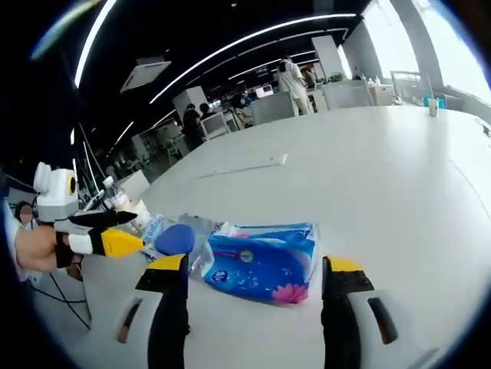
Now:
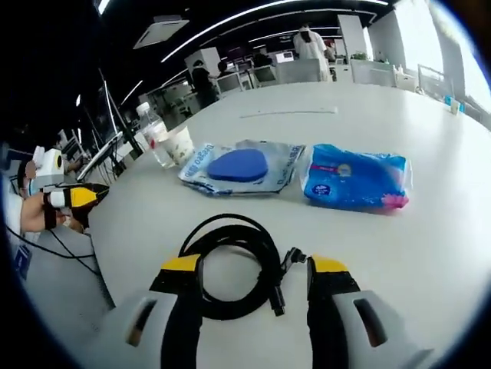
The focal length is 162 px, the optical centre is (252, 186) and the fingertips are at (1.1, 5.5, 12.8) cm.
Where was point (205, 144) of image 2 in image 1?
[157, 215]
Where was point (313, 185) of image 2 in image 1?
[215, 271]
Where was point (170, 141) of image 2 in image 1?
[131, 211]
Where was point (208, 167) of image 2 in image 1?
[156, 240]
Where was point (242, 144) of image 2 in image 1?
[182, 218]
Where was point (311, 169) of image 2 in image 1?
[215, 255]
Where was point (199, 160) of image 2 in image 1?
[151, 232]
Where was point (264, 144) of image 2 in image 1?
[196, 219]
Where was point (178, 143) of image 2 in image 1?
[137, 213]
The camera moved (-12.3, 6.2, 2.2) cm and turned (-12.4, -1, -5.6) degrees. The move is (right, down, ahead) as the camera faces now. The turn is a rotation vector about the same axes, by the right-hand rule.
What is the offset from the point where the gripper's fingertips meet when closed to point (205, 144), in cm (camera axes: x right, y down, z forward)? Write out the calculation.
Match in image 1: (157, 215)
Lens distortion: too large to triangulate
Depth by eye ≈ 31.6 cm
Right of the camera ≈ -9.7 cm
Down from the camera ≈ -8.8 cm
Offset = (right, down, depth) - fingertips = (-9.7, -8.8, 31.6) - (1.1, 5.5, 12.8) = (-10.8, -14.3, 18.8) cm
Between the fingers? no
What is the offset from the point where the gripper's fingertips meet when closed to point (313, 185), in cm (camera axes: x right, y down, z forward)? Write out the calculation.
Match in image 1: (215, 271)
Lens distortion: too large to triangulate
Depth by eye ≈ 17.7 cm
Right of the camera ≈ 7.0 cm
Down from the camera ≈ -0.1 cm
Offset = (right, down, depth) - fingertips = (7.0, -0.1, 17.7) - (1.1, 5.5, 12.8) = (5.9, -5.6, 4.9) cm
Between the fingers? no
